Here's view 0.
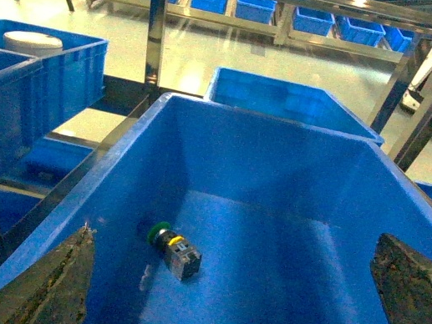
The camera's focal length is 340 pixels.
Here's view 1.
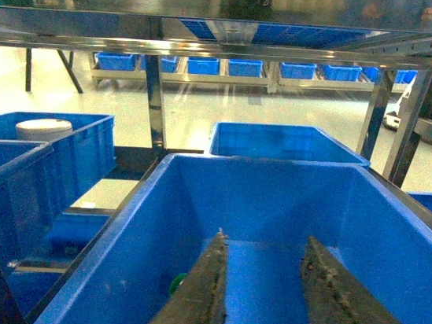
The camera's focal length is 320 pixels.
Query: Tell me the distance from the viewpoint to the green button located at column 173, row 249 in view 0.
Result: The depth is 0.42 m.
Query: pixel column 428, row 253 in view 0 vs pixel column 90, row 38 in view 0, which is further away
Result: I'd go with pixel column 90, row 38 in view 0.
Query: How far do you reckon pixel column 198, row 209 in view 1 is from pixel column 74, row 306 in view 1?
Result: Close to 0.37 m.
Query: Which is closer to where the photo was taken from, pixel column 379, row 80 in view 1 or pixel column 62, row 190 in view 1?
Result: Looks like pixel column 62, row 190 in view 1.
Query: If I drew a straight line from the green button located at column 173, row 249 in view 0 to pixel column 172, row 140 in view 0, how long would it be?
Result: About 0.21 m.
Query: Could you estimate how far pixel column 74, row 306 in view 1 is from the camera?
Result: 0.23 m or so.
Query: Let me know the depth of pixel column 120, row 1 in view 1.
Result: I'd say 0.17 m.
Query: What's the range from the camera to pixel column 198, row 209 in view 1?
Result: The camera is 0.60 m from pixel column 198, row 209 in view 1.
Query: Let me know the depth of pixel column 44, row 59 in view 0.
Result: Its depth is about 0.61 m.
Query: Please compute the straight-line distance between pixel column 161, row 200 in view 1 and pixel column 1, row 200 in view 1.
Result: Looks like 0.23 m.
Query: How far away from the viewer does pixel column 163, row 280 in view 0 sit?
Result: 0.42 m, roughly.
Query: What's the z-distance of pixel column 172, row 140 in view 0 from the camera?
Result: Maybe 0.57 m.
